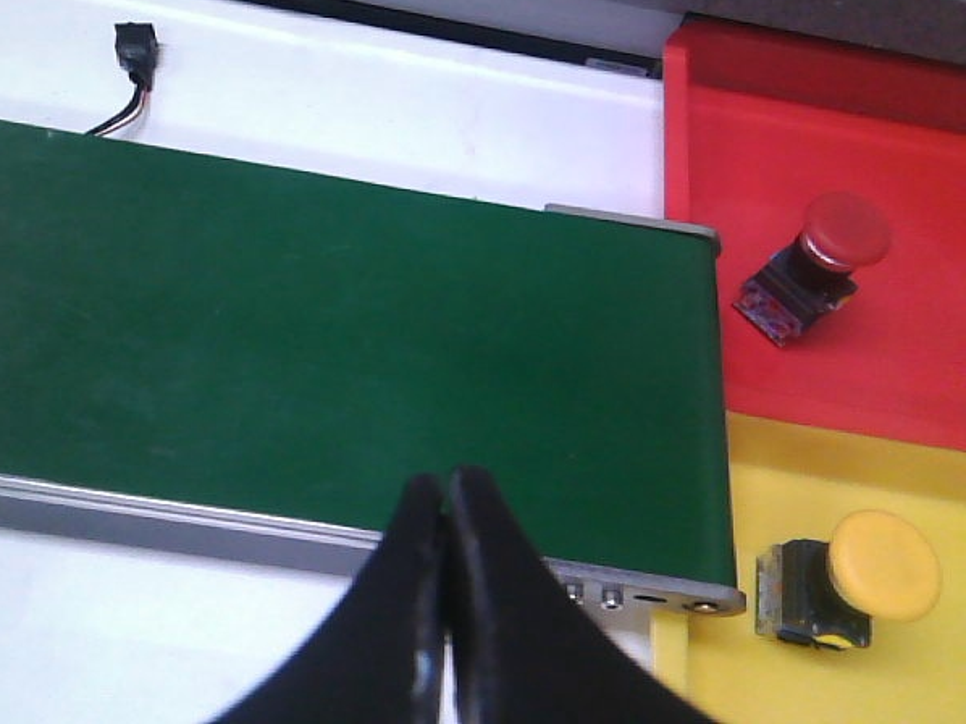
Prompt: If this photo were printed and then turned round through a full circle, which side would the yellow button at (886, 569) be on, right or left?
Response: right

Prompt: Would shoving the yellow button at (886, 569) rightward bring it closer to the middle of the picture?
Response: no

